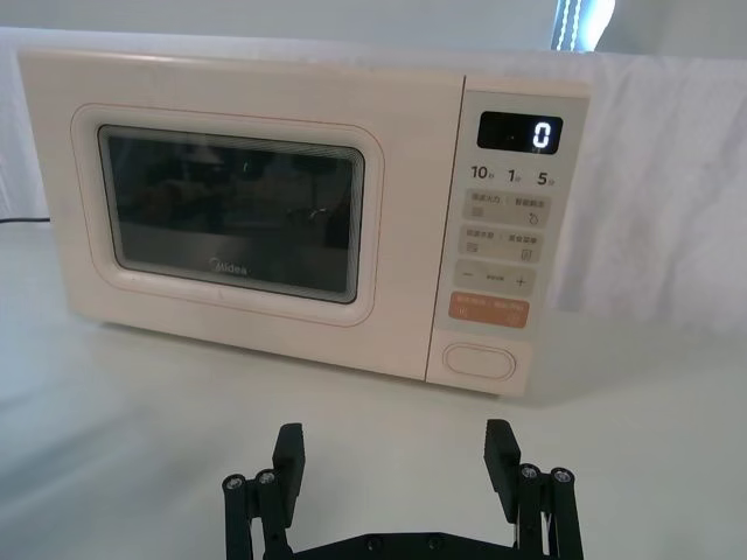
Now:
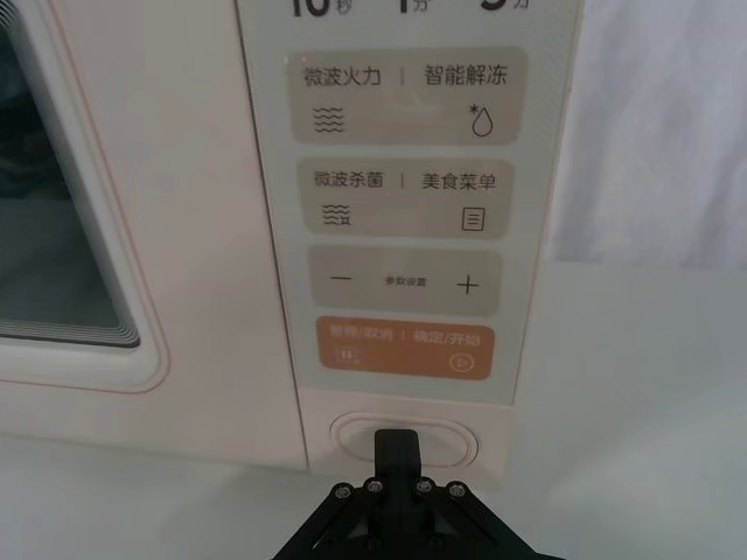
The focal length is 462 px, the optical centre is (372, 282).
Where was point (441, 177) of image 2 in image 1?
[516, 237]
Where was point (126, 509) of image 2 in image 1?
[326, 391]
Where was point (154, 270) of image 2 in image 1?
[382, 264]
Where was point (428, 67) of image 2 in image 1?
[517, 199]
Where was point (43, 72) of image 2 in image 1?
[367, 181]
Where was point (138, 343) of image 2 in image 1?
[352, 302]
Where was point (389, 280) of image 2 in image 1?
[488, 277]
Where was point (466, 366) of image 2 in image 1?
[515, 321]
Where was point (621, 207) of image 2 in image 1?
[602, 279]
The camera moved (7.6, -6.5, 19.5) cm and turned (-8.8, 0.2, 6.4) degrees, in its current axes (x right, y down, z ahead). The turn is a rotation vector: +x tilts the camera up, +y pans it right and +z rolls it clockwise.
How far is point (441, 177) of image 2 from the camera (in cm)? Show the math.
Same point in image 1: (516, 237)
Lens distortion: small
With the camera's turn undone = (516, 237) rotated by (8.8, -0.2, -6.4) degrees = (508, 148)
Disparity in x = 508 - 441 = 67 px
Pixels from centre = 508 - 372 = 136 px
Depth = (focal length × move right - pixels from centre × move ahead) / disparity = (462 × 7.6 - 136 × 19.5) / 67 = (3511.2 - 2652) / 67 = 859.2 / 67 = 12.8 cm
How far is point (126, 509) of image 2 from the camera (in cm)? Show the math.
Same point in image 1: (326, 391)
Lens distortion: small
With the camera's turn undone = (326, 391) rotated by (8.8, -0.2, -6.4) degrees = (334, 323)
Disparity in x = 334 - 126 = 208 px
Pixels from centre = 334 - 372 = -38 px
Depth = (focal length × move right - pixels from centre × move ahead) / disparity = (462 × 7.6 - (-38) × 19.5) / 208 = (3511.2 - (-741)) / 208 = 4252.2 / 208 = 20.4 cm
